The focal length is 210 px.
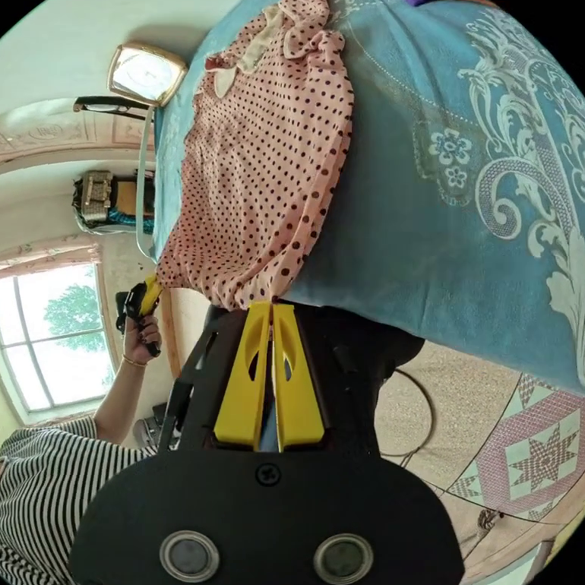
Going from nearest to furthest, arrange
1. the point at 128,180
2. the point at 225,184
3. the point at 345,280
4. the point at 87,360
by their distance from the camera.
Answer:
the point at 345,280 < the point at 225,184 < the point at 128,180 < the point at 87,360

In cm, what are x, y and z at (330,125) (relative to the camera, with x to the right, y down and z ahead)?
(5.0, -20.2, 21.5)

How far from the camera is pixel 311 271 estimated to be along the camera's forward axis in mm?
270

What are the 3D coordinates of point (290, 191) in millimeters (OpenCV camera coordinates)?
(0, -136, 271)

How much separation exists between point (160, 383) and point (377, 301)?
449.9 cm

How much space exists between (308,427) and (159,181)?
1.23 metres

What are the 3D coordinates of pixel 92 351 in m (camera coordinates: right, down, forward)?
(-3.556, 0.978, 2.615)

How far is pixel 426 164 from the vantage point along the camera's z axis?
0.538 ft

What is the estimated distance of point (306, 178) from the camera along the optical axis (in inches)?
9.83

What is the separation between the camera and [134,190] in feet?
6.38

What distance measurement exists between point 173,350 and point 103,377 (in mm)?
1557

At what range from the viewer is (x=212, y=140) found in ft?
1.37

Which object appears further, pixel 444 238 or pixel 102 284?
pixel 102 284

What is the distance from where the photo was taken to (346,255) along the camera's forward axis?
0.24 meters

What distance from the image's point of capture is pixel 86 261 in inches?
86.86

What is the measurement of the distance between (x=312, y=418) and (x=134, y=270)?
381.7cm

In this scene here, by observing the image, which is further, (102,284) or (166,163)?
(102,284)

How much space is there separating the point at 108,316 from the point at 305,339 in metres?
4.04

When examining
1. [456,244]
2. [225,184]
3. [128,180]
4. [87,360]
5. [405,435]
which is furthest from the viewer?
[87,360]

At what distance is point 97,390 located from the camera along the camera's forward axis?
2.65 m

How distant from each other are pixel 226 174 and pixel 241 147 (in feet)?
0.20

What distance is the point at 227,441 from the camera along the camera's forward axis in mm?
53

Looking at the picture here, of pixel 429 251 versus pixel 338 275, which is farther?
pixel 338 275
